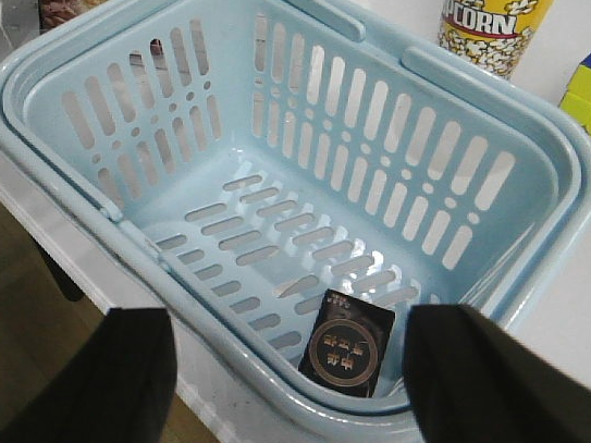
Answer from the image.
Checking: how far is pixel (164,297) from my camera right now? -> 0.237 m
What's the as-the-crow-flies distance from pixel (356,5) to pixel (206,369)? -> 0.280 m
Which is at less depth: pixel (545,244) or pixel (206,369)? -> Pixel (545,244)
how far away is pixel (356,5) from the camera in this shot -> 0.356 m
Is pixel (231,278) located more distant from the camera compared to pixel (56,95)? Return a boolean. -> True
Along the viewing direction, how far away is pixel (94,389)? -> 0.087 m
